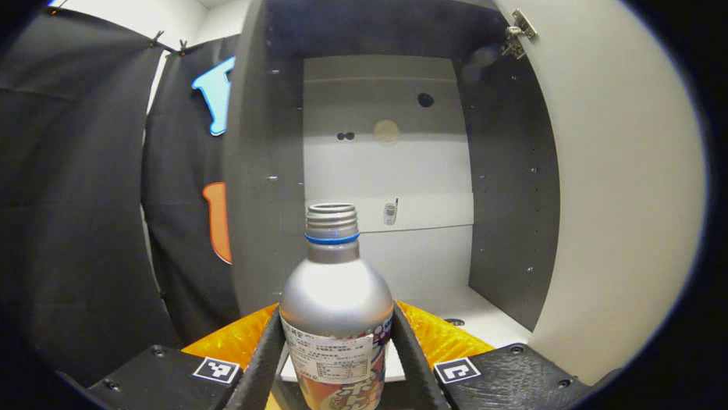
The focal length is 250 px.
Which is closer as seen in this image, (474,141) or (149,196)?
(474,141)

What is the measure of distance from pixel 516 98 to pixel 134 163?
0.984 m

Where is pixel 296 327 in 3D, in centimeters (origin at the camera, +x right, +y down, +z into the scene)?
(-3.0, 6.4, 9.8)

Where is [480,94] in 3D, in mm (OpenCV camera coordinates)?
(227, -235, 397)

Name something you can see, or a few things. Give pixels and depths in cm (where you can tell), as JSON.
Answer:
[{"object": "grey cabinet", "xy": [253, 169], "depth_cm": 21.1}, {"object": "bottle", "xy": [337, 317], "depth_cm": 9.5}, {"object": "open door", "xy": [620, 169]}]

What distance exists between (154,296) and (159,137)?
2.020 ft

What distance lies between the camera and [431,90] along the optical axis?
19.02 inches

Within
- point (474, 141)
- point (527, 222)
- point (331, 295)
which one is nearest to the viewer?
point (331, 295)

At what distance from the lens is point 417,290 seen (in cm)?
48.3

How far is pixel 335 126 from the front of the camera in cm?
46.7

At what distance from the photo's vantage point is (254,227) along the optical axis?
208 mm

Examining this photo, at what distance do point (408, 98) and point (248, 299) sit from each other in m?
0.497

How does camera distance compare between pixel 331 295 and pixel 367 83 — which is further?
pixel 367 83

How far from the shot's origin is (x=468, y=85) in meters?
0.434

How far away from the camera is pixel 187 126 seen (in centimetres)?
62.5

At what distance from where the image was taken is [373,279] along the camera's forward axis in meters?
0.113

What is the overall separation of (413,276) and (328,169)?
0.960 ft

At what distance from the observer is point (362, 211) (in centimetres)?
46.9
